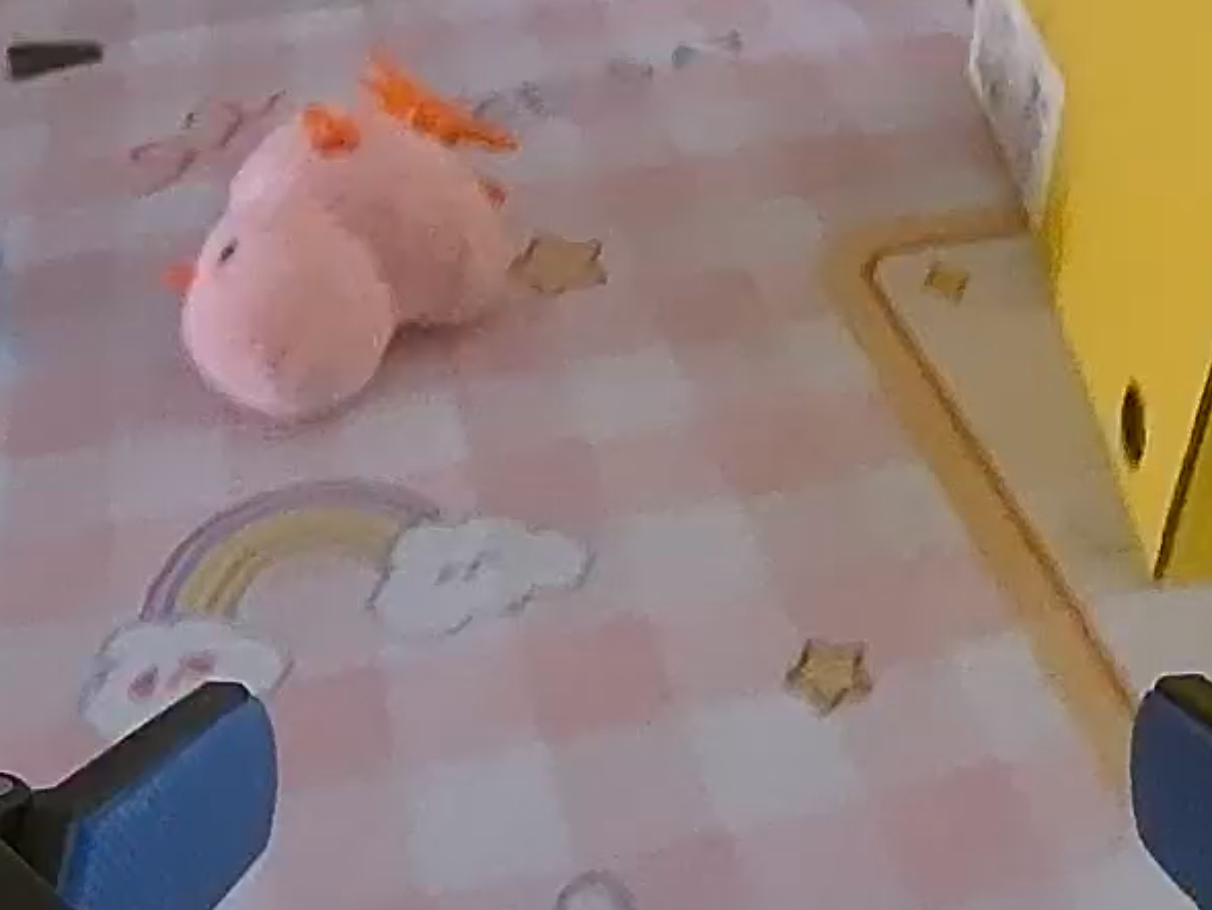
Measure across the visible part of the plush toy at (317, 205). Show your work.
Real span ≈ 5.2 cm
Opposite edges: (269, 137), (404, 326)
Span in the image = √((404 - 269)² + (326 - 137)²) = 232 px
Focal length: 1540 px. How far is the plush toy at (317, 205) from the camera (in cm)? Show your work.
Depth = focal length × real span / span in the image = 1540 × 5.2 / 232 = 34.5 cm
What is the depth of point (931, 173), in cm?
42.4
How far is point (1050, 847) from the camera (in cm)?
25.4
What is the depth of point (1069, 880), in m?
0.248
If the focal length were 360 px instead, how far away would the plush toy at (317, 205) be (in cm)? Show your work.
Depth = focal length × real span / span in the image = 360 × 5.2 / 232 = 8.1 cm
